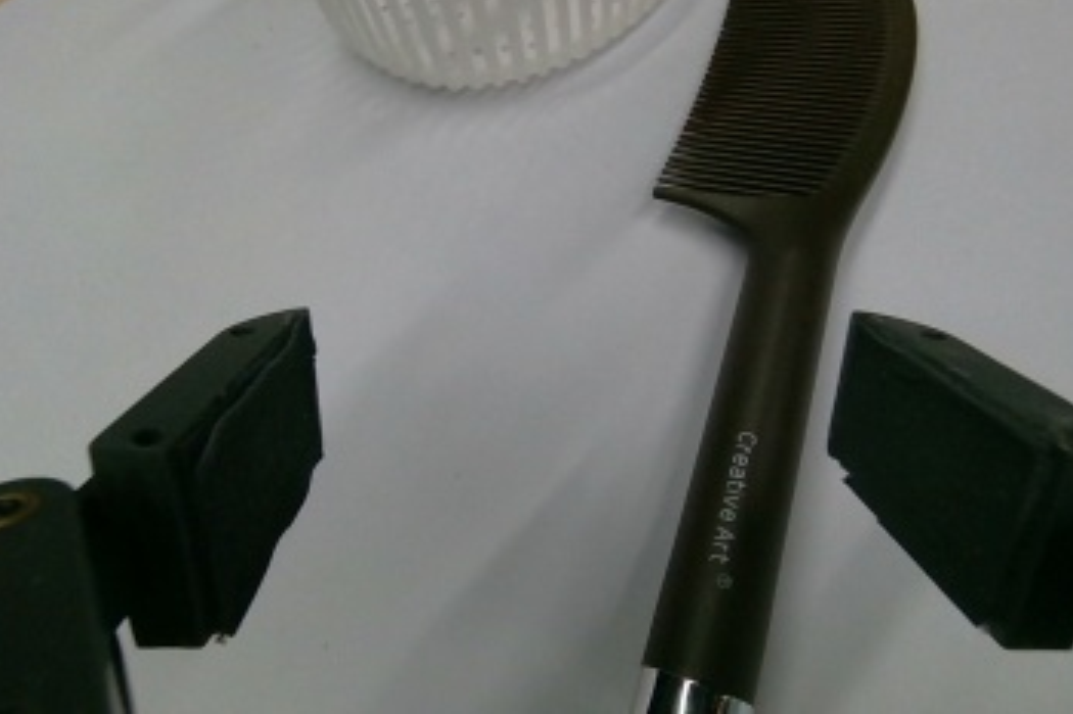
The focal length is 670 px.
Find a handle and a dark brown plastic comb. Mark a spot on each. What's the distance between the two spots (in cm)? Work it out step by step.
Handle: at (721, 571), depth ≈ 11.1 cm
Dark brown plastic comb: at (795, 121), depth ≈ 16.7 cm
Gap in the image plane ≈ 10.1 cm
Depth gap = 16.7 − 11.1 = 5.6 cm
Distance = √(gap in the image plane² + depth gap²) = √(10.1² + 5.6²) = 11.5 cm
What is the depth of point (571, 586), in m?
0.13
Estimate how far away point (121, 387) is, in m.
0.17
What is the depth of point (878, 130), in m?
0.16
